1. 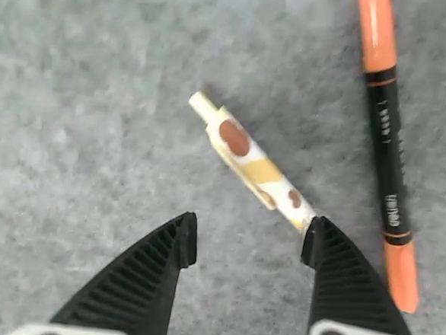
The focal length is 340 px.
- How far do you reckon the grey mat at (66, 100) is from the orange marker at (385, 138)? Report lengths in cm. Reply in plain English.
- 12.4 centimetres
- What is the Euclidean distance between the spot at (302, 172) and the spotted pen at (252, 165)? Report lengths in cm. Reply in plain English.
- 2.6 centimetres
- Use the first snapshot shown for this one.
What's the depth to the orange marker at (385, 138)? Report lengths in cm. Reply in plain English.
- It's about 13.2 centimetres away.
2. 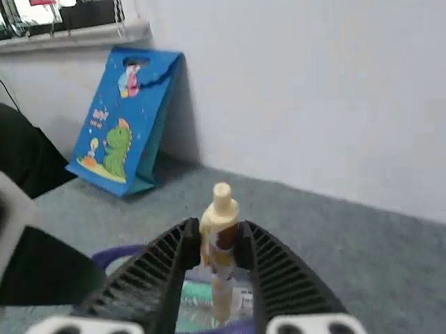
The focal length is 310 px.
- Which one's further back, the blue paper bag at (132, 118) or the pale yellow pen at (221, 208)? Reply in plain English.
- The blue paper bag.
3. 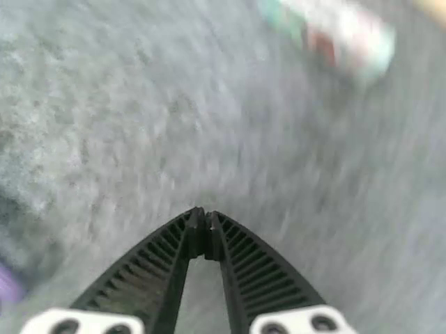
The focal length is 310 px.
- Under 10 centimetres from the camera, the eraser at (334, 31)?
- No
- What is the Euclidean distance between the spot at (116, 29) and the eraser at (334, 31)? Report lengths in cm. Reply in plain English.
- Around 10.3 centimetres.
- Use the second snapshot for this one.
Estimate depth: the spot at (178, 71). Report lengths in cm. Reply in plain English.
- Somewhere near 54.1 centimetres.
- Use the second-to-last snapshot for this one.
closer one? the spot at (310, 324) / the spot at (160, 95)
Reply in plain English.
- That would be the spot at (310, 324).
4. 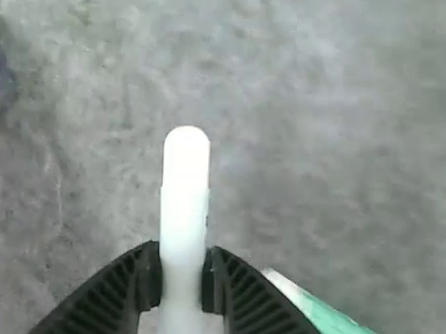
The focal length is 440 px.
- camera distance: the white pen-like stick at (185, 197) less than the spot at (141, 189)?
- Yes
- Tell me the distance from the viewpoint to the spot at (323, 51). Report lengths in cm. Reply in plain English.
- Maybe 17.5 centimetres.
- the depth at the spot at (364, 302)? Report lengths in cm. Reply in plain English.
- About 19.3 centimetres.
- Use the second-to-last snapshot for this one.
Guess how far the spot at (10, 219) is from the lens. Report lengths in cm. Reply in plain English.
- 12.8 centimetres.
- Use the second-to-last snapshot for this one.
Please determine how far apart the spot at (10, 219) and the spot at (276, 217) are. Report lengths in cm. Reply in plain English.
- Approximately 11.2 centimetres.
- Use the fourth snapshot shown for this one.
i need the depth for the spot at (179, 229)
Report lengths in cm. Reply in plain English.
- Its depth is about 11.9 centimetres.
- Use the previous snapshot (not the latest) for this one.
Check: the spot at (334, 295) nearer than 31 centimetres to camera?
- Yes
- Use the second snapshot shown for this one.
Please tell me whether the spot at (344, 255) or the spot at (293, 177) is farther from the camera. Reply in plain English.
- The spot at (293, 177) is more distant.
